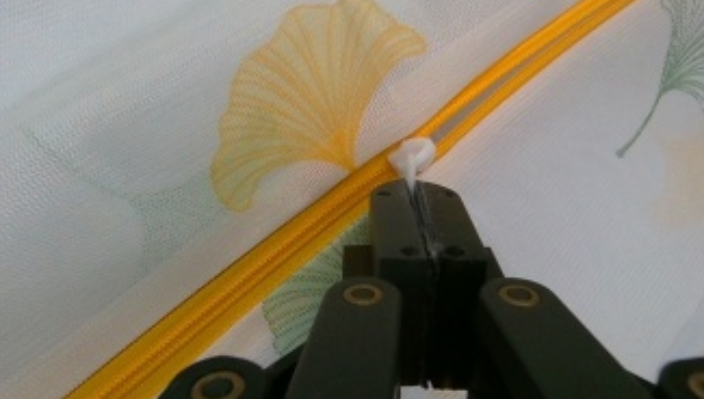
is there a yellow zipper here Yep.
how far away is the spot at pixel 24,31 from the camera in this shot 0.111 m.
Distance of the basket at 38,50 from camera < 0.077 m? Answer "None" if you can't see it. None
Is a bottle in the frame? Nope.
